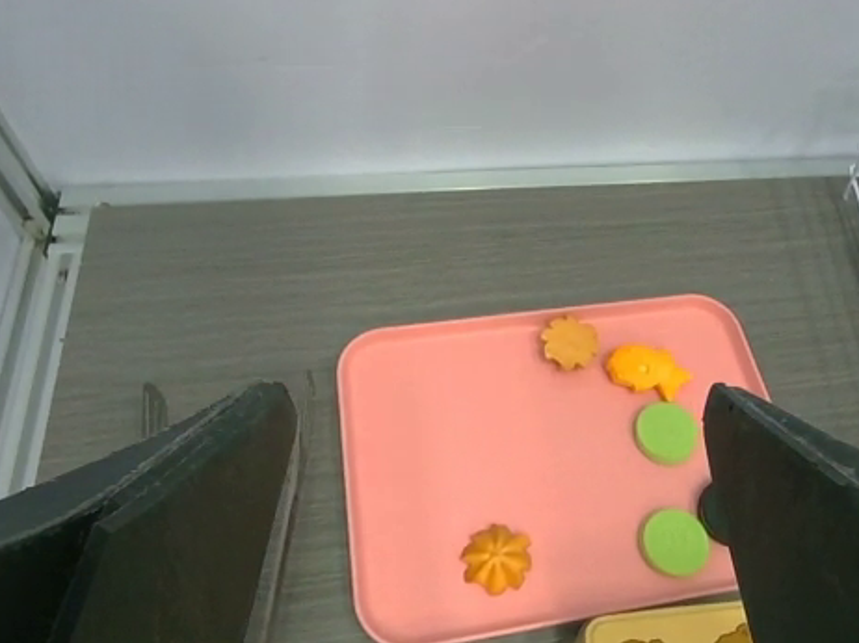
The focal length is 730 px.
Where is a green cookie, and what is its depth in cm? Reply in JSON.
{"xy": [673, 541], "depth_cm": 47.4}
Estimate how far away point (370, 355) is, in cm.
53.4
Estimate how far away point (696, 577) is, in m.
0.469
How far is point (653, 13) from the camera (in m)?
0.537
